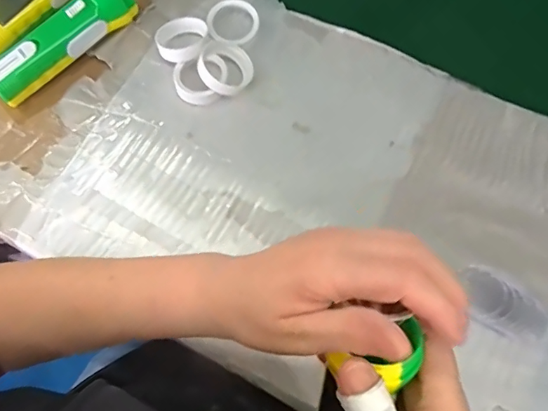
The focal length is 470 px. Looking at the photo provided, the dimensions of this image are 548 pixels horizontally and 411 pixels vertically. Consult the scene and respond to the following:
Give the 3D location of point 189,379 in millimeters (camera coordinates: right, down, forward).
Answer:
(-81, 166, 435)

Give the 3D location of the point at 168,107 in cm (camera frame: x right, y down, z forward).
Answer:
(-10.6, -9.7, 46.4)

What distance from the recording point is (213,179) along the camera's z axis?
435mm

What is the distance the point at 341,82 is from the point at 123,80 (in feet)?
0.717

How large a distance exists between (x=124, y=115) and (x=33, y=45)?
107 millimetres

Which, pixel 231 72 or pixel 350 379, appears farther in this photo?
pixel 231 72

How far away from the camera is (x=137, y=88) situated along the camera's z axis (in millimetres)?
473

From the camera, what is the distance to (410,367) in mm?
243

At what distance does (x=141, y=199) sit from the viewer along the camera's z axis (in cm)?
42.3

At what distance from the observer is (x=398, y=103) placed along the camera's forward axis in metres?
0.466

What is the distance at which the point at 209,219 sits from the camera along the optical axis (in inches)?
16.57

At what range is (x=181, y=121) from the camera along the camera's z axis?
1.502ft

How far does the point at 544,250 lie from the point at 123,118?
0.402m

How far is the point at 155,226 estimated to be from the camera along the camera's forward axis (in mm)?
412

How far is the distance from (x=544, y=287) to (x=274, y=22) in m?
0.356

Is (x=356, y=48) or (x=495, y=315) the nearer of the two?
(x=495, y=315)

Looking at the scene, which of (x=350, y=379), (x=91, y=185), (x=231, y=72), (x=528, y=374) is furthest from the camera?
(x=231, y=72)

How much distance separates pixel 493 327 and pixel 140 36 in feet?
1.419

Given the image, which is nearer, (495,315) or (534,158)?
(495,315)

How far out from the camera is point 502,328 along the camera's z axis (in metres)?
0.387

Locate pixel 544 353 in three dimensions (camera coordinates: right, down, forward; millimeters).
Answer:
(215, 119, 387)

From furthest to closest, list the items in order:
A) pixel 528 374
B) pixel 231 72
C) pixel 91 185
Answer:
pixel 231 72, pixel 91 185, pixel 528 374

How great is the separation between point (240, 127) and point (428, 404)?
30.0 cm
